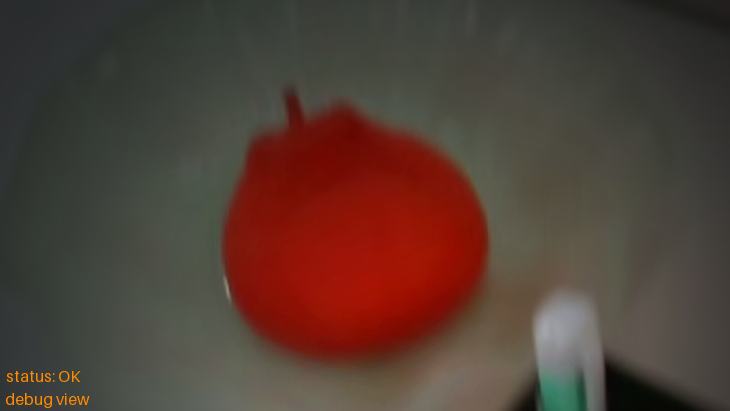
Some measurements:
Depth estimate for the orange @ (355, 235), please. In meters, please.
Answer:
about 0.339 m
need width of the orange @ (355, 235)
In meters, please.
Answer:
about 0.079 m
